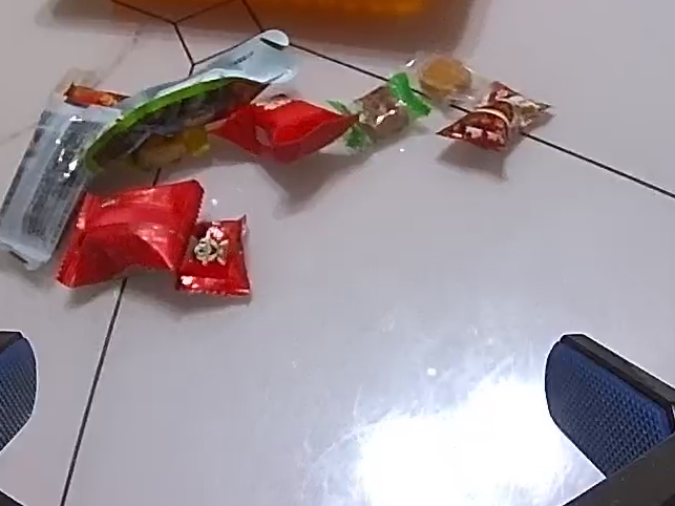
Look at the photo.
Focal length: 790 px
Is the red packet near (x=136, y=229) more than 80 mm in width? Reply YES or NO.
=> NO.
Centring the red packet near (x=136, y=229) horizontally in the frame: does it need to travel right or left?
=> Right.
